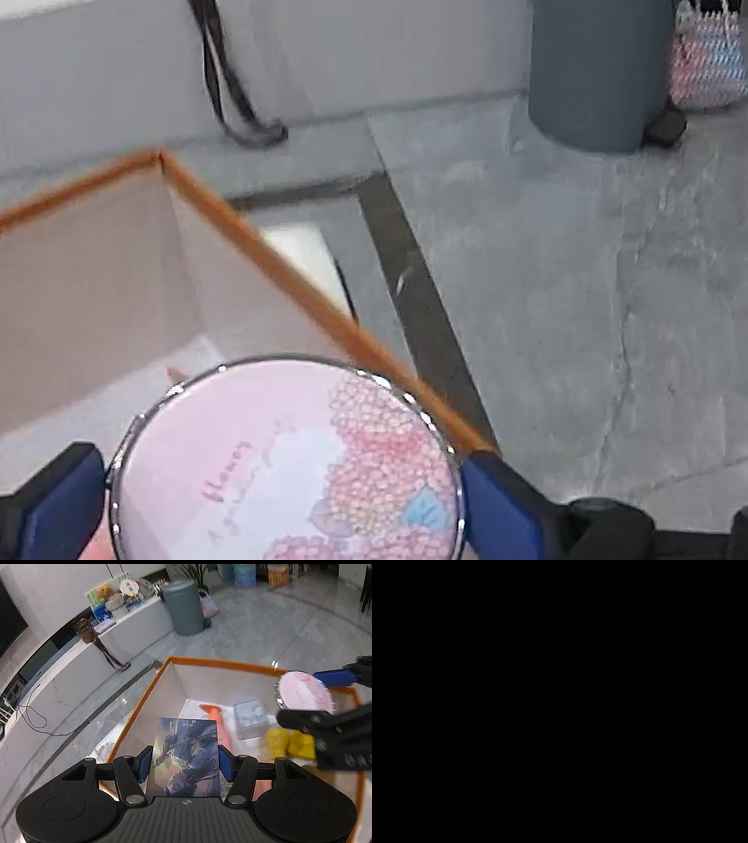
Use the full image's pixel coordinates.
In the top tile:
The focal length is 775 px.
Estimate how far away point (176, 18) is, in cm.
121.5
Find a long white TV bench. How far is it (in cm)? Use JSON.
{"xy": [51, 51], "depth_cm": 121.9}
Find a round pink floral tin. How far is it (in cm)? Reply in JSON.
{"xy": [285, 508], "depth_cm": 12.3}
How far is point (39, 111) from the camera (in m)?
1.283
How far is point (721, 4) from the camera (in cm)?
119.2
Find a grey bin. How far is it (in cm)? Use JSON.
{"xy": [600, 20], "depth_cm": 107.0}
